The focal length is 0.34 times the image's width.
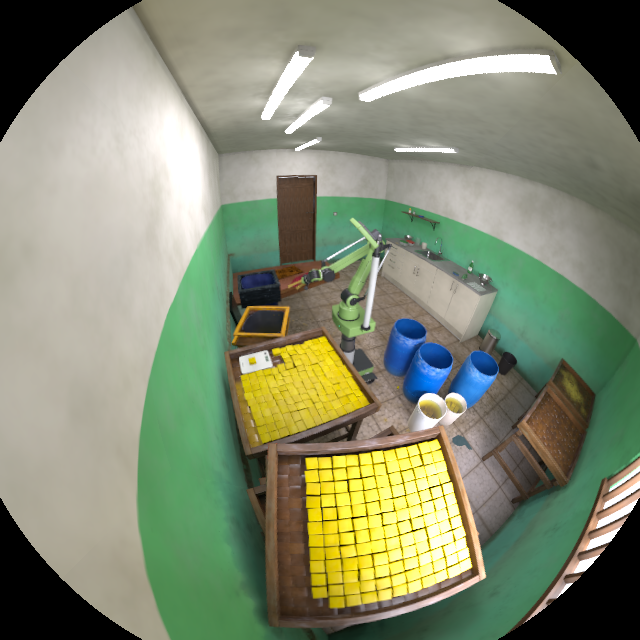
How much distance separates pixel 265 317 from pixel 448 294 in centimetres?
276.1

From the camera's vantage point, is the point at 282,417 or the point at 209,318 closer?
the point at 282,417

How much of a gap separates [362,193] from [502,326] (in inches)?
158.55

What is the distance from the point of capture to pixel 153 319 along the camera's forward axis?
53.2 cm

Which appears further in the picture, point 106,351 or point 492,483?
point 492,483

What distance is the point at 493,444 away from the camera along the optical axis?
1630mm

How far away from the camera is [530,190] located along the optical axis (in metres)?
1.61

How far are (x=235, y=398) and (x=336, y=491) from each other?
788 mm

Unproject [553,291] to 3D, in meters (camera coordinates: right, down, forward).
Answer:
(3.092, -0.377, 1.718)

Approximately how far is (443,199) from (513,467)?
13.901ft

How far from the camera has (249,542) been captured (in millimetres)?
585

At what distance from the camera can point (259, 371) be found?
1392 millimetres

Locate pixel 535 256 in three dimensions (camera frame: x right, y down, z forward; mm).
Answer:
(2940, -866, 1887)

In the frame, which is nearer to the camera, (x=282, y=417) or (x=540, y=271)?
(x=282, y=417)

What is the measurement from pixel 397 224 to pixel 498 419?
14.482ft

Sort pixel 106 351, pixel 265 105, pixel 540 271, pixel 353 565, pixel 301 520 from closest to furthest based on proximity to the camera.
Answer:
1. pixel 106 351
2. pixel 353 565
3. pixel 301 520
4. pixel 265 105
5. pixel 540 271

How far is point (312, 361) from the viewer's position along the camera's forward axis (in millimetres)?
1486

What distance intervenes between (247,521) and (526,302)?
3.84 m

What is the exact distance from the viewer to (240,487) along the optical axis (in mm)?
896

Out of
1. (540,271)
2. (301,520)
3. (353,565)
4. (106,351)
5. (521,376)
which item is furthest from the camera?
(521,376)

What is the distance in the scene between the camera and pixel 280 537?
0.51m

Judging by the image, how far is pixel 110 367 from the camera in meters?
0.28

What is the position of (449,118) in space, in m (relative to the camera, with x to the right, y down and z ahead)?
(0.957, -1.490, 0.932)
